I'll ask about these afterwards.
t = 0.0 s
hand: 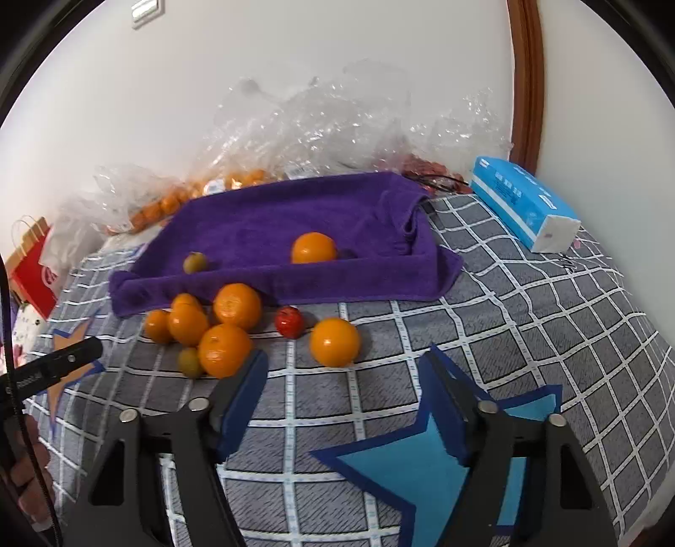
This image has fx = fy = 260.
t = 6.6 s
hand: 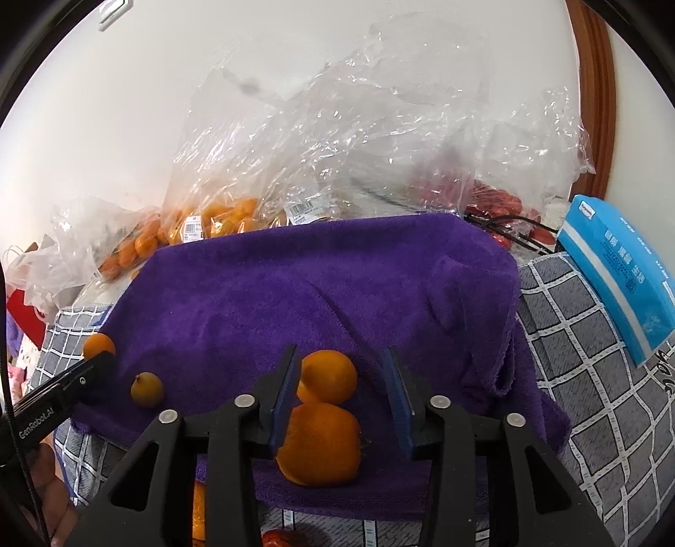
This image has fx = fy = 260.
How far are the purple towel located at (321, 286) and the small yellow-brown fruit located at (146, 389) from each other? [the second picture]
About 16.0 cm

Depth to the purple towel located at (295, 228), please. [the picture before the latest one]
About 30.9 cm

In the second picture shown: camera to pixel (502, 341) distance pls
About 11.2 cm

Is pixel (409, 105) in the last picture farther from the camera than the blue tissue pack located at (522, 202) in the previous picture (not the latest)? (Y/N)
N

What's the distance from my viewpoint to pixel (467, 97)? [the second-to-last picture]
About 33.6 cm

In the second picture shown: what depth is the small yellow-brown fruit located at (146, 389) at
About 13.3 cm

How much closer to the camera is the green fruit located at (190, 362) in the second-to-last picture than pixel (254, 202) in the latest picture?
13.4 cm

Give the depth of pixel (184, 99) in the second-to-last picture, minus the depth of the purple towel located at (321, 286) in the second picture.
14.1 cm

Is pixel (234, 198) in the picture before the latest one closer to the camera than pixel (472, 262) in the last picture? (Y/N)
N

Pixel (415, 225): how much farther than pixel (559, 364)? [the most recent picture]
About 8.5 cm

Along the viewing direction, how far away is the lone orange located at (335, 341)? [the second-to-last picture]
About 16.4 cm

